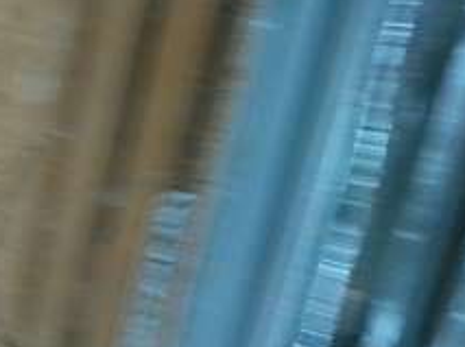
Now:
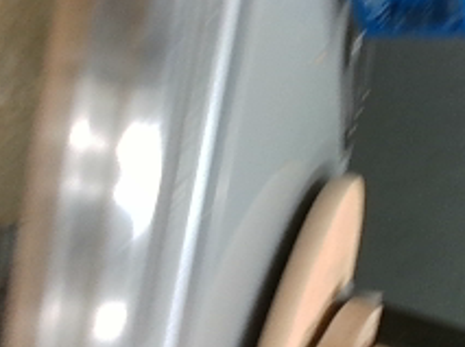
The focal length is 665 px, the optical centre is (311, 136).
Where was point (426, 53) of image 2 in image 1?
out of view
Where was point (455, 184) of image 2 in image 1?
out of view
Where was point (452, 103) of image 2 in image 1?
out of view
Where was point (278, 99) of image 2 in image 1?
out of view
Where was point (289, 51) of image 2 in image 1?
out of view
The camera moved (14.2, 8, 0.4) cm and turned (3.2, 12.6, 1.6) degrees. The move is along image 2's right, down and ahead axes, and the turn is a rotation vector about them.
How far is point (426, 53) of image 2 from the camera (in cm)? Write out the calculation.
Match in image 1: out of view, so can't triangulate
Estimated depth ≈ 47.7 cm
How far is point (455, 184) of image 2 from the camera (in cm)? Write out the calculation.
Match in image 1: out of view, so can't triangulate
Estimated depth ≈ 46.8 cm
